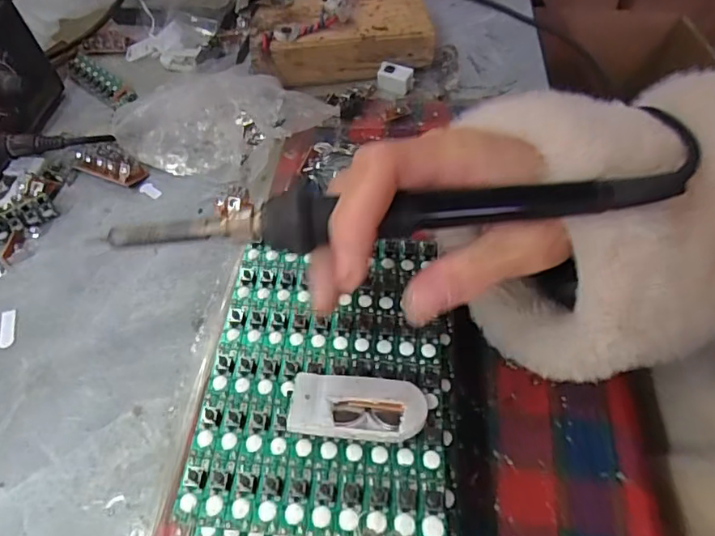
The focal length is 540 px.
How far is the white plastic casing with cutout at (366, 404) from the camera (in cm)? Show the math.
Edge pixels: (289, 405), (427, 415)
Physical span ≈ 5.3 cm
Span in the image = √((427 - 289)² + (415 - 405)²) = 138 px
Distance from the camera = focal length × physical span / span in the image = 540 × 5.3 / 138 = 20.7 cm
